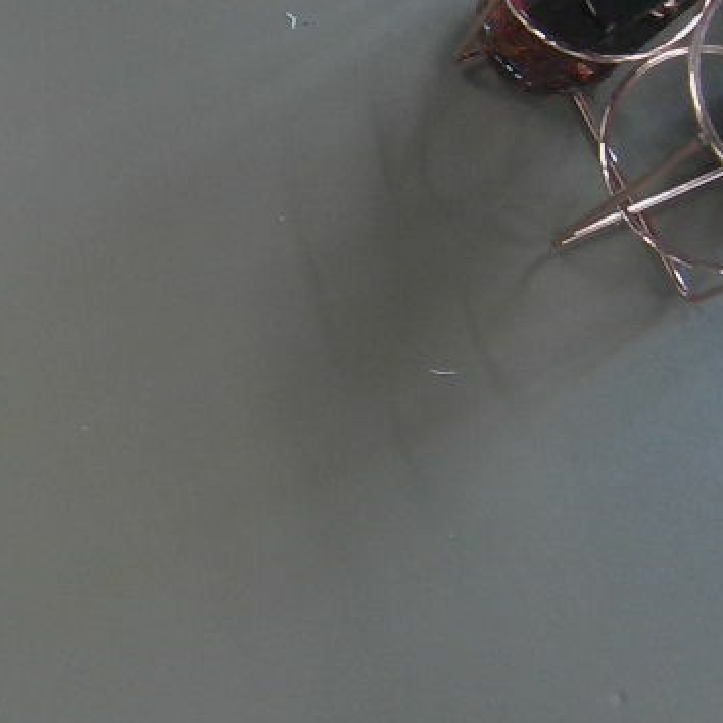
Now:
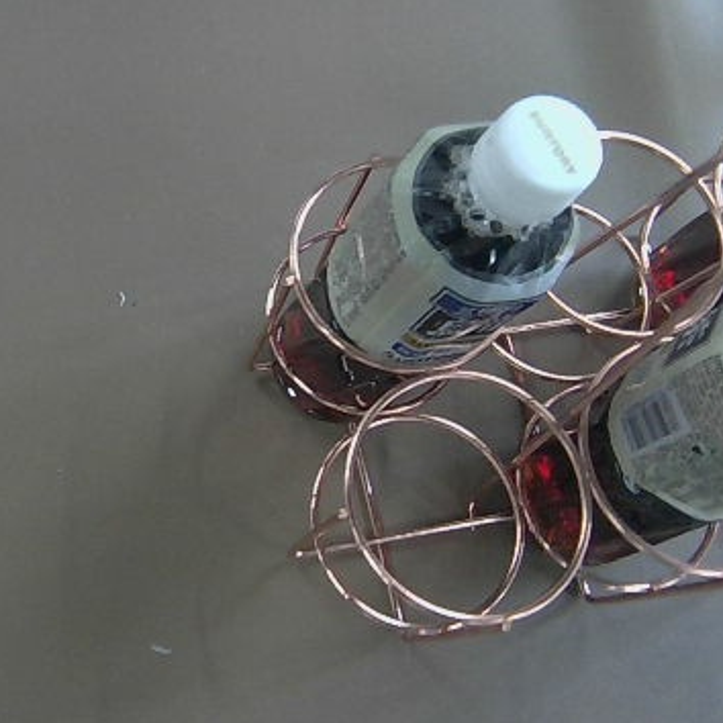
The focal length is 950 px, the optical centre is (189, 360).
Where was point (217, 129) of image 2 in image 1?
out of view
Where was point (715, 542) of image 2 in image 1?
out of view
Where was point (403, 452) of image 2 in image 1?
[640, 112]
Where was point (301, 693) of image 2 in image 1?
[598, 380]
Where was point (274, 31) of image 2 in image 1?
out of view
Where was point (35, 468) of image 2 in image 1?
[258, 223]
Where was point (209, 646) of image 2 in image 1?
[493, 358]
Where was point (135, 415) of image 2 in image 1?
[345, 141]
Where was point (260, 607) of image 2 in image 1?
[533, 306]
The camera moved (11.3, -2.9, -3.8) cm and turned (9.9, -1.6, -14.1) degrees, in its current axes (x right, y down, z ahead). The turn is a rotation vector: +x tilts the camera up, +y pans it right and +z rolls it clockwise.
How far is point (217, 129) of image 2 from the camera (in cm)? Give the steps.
In image 1: out of view, so can't triangulate
Depth by eye: about 49.5 cm
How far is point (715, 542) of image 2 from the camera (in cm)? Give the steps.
In image 1: out of view, so can't triangulate
Depth by eye: about 44.5 cm
